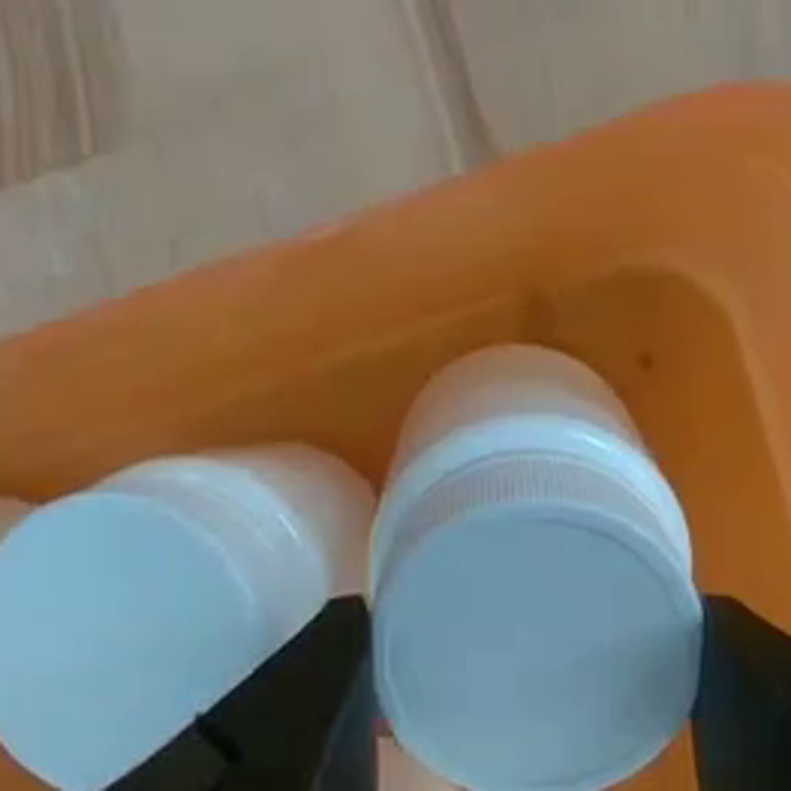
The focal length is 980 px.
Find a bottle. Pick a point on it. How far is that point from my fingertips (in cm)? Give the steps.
Where the fingertips would meet: pixel (554, 655), depth: about 10.9 cm
Bottle: pixel (527, 587), depth: about 10.0 cm
Ahead = object depth - fingertip depth = 10.0 - 10.9 = -0.9 cm
Right of the fingertips: about -0.4 cm
Down from the fingertips: about -0.8 cm
Total distance = sqrt(ahead^2 + right^2 + down^2) = sqrt((-0.9)^2 + (-0.4)^2 + (-0.8)^2) = 1.3 cm
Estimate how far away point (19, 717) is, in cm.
11.0
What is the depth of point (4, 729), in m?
0.110
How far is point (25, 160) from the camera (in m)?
0.176
